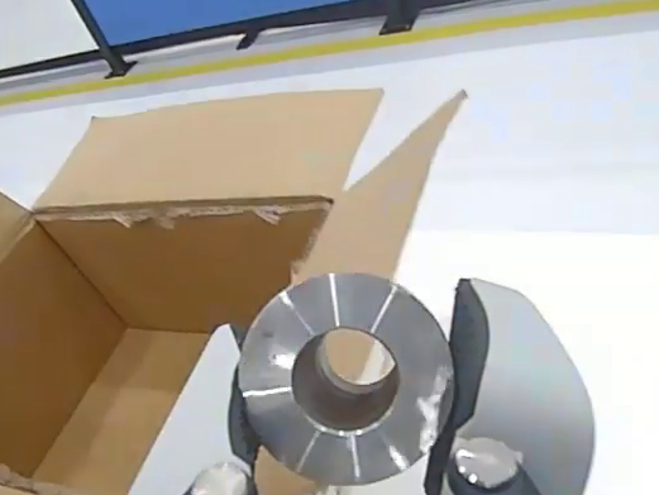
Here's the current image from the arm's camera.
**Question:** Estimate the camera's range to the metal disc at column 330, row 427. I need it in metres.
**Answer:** 0.107 m

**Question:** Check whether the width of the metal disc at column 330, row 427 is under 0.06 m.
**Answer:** Yes

